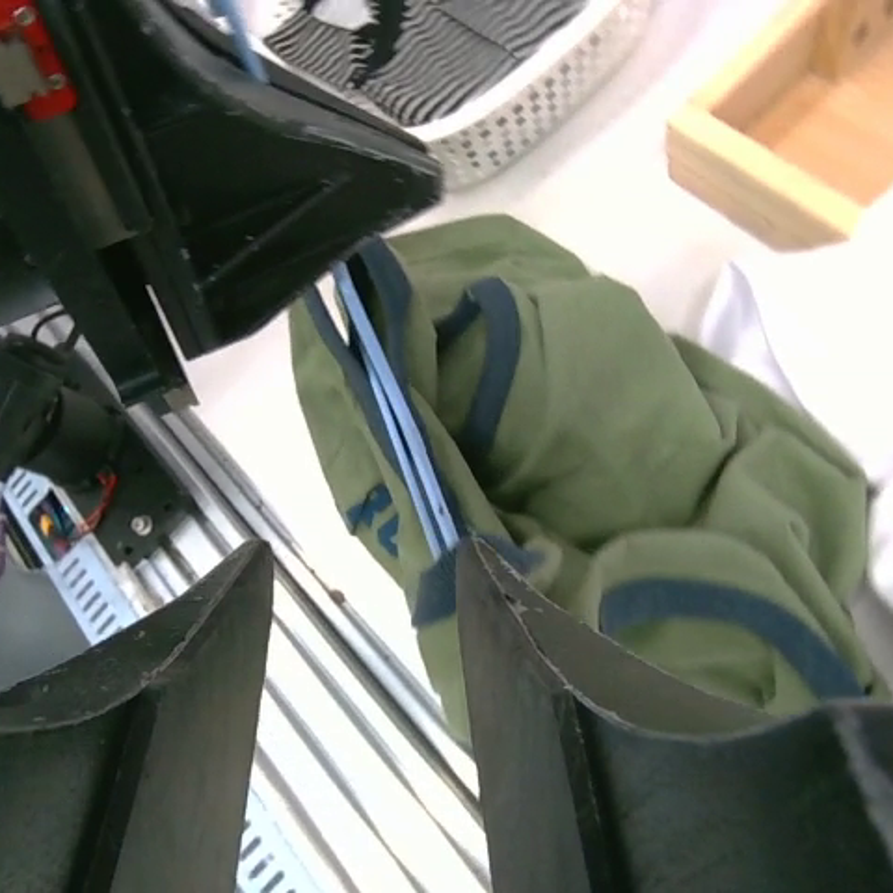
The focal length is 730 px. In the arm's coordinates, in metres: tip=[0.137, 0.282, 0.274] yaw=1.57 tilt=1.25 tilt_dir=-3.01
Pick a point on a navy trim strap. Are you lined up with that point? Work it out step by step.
Navy trim strap: at (635, 603)
Going straight down, the gripper lands at: (555, 652)
Offset right in the picture ≈ 0.046 m
Offset up in the picture ≈ 0.011 m
Picture right, in the arm's axes = (cos(yaw), sin(yaw)) = (cos(1.57), sin(1.57)) = (0.001, 1.000)
Picture up, in the arm's axes = (-sin(yaw), cos(yaw)) = (-1.000, 0.001)
Move = offset right * picture right + offset up * picture up = 0.046 * (0.001, 1.000) + 0.011 * (-1.000, 0.001) = (-0.011, 0.046) m
Target = tip + move = (0.137, 0.282) + (-0.011, 0.046) = (0.126, 0.328) m
Length of the move = sqrt((-0.011)^2 + 0.046^2) = 0.047 m
Lined up (within 0.02 m)? 0.047 >= 0.02, so no
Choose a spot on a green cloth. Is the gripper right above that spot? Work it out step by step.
Green cloth: at (639, 475)
Going straight down, the gripper lands at: (555, 652)
Offset right in the picture ≈ 0.053 m
Offset up in the picture ≈ 0.069 m
Picture right, in the arm's axes = (cos(yaw), sin(yaw)) = (cos(1.57), sin(1.57)) = (0.001, 1.000)
Picture up, in the arm's axes = (-sin(yaw), cos(yaw)) = (-1.000, 0.001)
Move = offset right * picture right + offset up * picture up = 0.053 * (0.001, 1.000) + 0.069 * (-1.000, 0.001) = (-0.069, 0.053) m
Target = tip + move = (0.137, 0.282) + (-0.069, 0.053) = (0.068, 0.335) m
Length of the move = sqrt((-0.069)^2 + 0.053^2) = 0.087 m
Lined up (within 0.02 m)? 0.087 >= 0.02, so no
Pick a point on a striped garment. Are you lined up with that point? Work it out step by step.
Striped garment: at (421, 56)
Going straight down, the gripper lands at: (555, 652)
Offset right in the picture ≈ -0.050 m
Offset up in the picture ≈ 0.384 m
Picture right, in the arm's axes = (cos(yaw), sin(yaw)) = (cos(1.57), sin(1.57)) = (0.001, 1.000)
Picture up, in the arm's axes = (-sin(yaw), cos(yaw)) = (-1.000, 0.001)
Move = offset right * picture right + offset up * picture up = -0.050 * (0.001, 1.000) + 0.384 * (-1.000, 0.001) = (-0.384, -0.050) m
Target = tip + move = (0.137, 0.282) + (-0.384, -0.050) = (-0.247, 0.232) m
Length of the move = sqrt((-0.384)^2 + (-0.050)^2) = 0.387 m
Lined up (within 0.02 m)? 0.387 >= 0.02, so no
